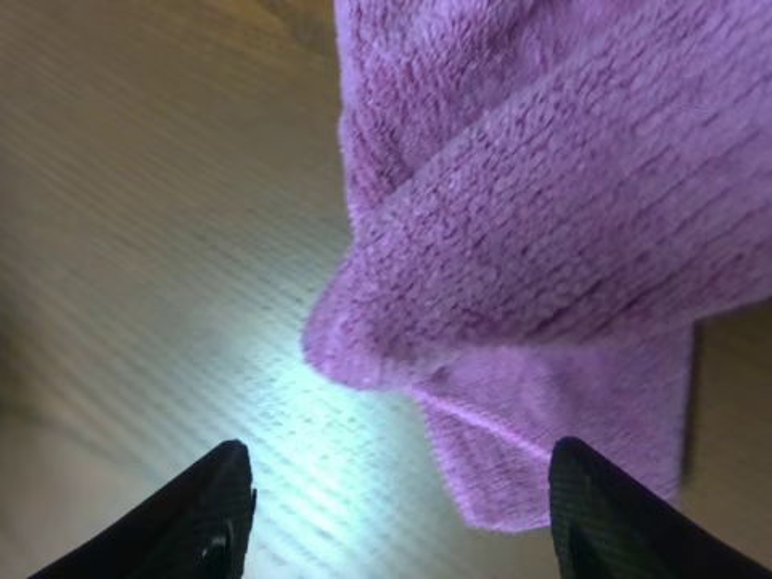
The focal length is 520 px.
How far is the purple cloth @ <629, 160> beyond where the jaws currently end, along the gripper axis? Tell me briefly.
Something like 0.043m.

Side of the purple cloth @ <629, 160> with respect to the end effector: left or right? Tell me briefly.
Going by the photo, right.

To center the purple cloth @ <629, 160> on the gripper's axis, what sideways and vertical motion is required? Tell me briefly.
It's 0.051m to the right and 0.049m up.

